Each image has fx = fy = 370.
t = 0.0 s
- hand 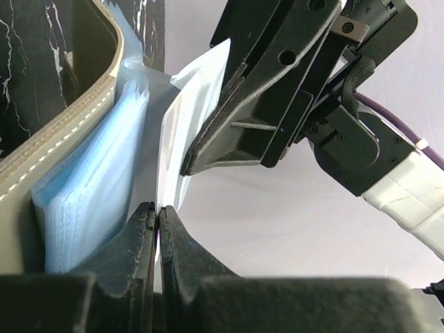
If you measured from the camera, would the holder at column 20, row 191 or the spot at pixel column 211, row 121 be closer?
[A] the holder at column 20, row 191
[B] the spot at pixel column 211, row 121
A
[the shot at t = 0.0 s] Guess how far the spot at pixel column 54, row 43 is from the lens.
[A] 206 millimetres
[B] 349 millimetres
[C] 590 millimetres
A
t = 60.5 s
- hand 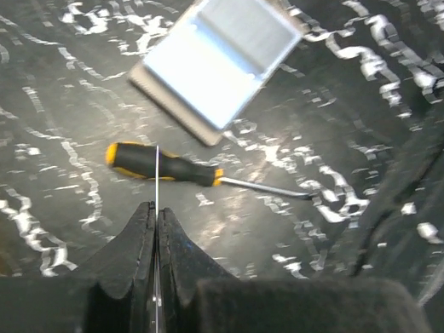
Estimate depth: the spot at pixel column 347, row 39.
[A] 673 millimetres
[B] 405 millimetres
B
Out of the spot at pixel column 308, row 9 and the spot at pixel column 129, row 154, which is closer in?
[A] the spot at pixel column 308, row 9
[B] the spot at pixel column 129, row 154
B
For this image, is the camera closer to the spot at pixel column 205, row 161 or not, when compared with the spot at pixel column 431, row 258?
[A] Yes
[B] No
A
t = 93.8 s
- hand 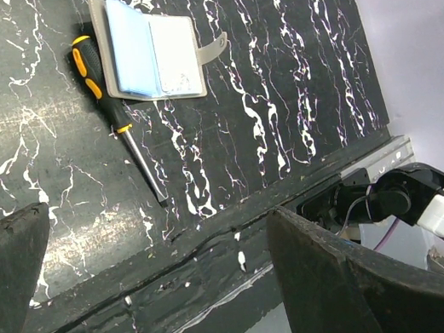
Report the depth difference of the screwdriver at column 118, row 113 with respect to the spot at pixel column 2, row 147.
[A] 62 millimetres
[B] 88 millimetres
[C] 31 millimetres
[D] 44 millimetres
A
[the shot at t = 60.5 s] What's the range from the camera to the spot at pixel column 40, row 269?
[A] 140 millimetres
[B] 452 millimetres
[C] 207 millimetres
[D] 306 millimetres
D
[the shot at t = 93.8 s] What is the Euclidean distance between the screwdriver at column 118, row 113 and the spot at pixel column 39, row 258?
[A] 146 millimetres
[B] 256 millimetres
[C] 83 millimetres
B
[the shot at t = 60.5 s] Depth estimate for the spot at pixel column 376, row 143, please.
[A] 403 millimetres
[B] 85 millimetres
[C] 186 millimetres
A
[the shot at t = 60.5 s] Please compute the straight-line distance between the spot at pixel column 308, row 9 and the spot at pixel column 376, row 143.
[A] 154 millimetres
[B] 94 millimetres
A
